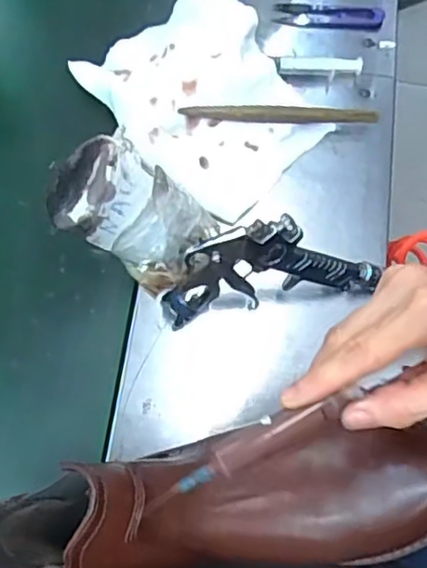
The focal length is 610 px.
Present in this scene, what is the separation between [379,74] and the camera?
678 mm

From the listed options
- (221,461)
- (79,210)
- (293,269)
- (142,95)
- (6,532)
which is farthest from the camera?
(142,95)

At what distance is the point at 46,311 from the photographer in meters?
0.581

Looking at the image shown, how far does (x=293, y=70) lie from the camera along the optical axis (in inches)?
25.94

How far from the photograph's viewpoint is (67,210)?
18.58 inches

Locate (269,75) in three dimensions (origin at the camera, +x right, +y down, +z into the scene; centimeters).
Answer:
(5.4, -21.3, 63.4)

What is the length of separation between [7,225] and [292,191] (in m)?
0.286

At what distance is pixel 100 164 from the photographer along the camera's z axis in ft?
1.512

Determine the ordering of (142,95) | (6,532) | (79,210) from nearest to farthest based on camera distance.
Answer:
(6,532) < (79,210) < (142,95)

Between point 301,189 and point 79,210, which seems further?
point 301,189

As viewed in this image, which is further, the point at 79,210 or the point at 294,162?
the point at 294,162

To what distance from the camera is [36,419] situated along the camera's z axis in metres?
0.558

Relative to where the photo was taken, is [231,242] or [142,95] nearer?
[231,242]

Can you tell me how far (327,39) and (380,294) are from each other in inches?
18.44

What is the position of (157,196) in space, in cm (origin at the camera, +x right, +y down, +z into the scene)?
(-4.7, -7.0, 49.0)

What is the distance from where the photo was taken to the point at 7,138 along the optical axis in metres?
0.630

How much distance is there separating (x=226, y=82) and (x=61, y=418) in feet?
1.205

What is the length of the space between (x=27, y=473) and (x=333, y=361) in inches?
13.90

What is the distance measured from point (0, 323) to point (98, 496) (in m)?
0.312

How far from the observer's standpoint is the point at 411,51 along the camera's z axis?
1731 mm

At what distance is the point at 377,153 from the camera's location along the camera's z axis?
0.641 meters

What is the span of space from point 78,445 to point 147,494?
0.243 meters

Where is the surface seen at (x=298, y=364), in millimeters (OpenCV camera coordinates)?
(74, 73, 564)
